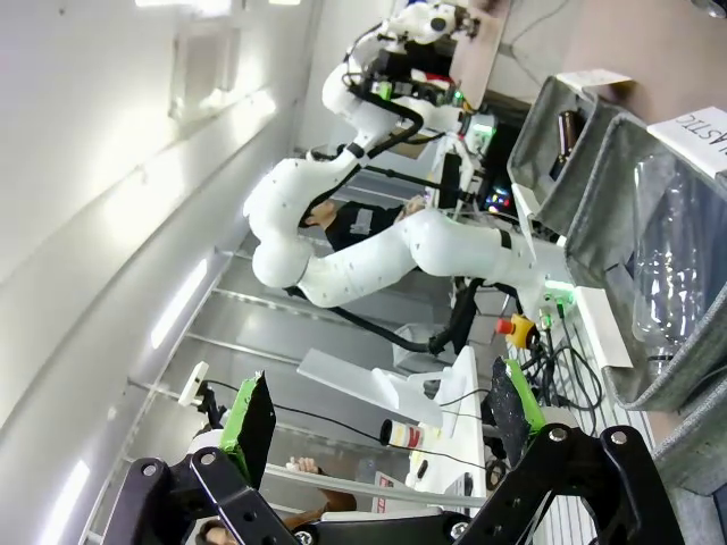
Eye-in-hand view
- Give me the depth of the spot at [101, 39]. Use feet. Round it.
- Around 5 ft
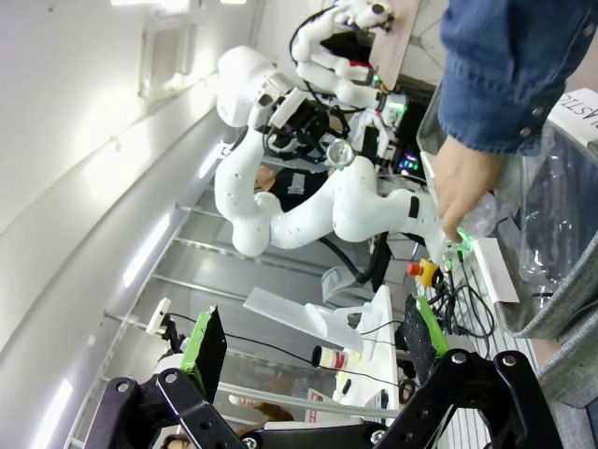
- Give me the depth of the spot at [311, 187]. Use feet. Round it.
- Around 8 ft
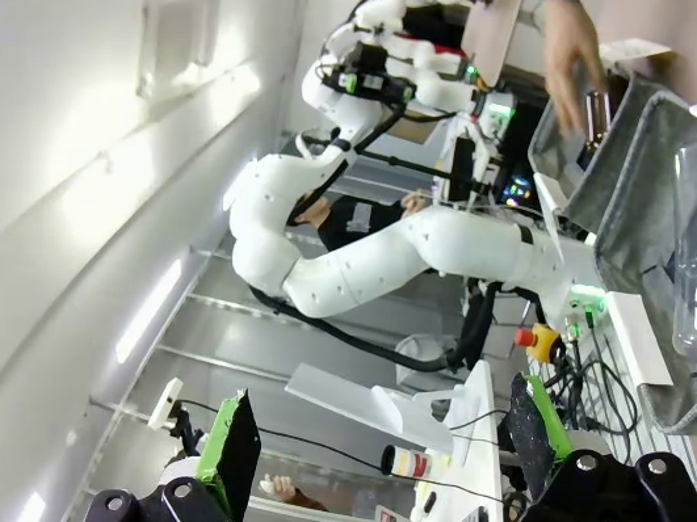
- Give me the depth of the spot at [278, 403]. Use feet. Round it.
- Around 10 ft
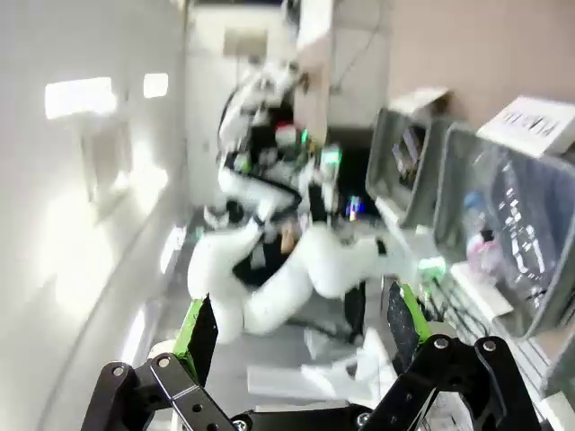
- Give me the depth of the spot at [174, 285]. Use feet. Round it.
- Around 13 ft
